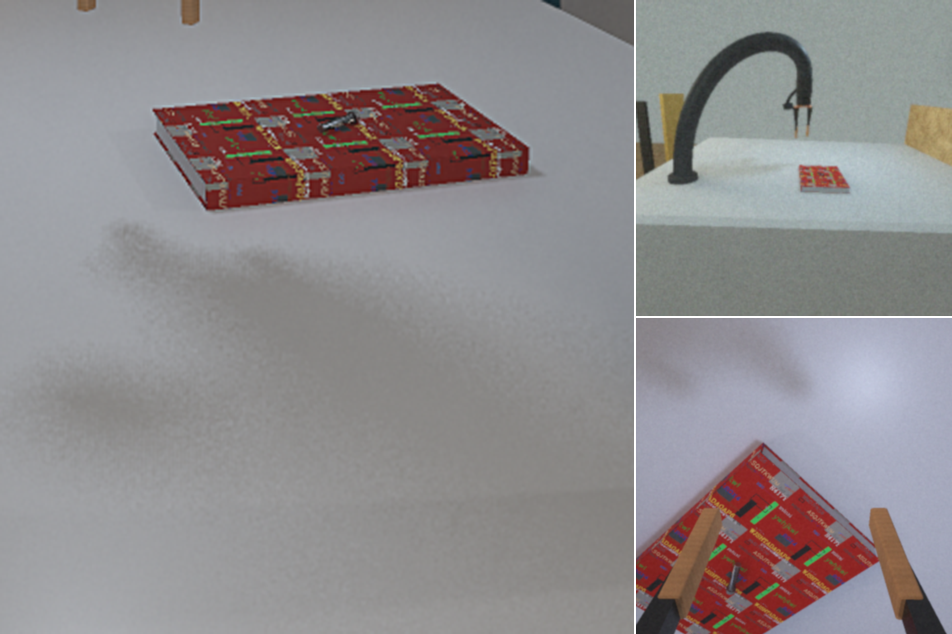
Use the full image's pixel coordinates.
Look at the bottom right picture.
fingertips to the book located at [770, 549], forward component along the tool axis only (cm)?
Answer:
About 10.1 centimetres, forward only.
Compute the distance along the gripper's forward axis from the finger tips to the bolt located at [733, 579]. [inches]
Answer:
Close to 3.7 inches.
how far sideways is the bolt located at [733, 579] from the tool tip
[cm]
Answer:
6.0 centimetres to the left.
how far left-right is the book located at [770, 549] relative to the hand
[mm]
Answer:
Should be 27 millimetres to the left.
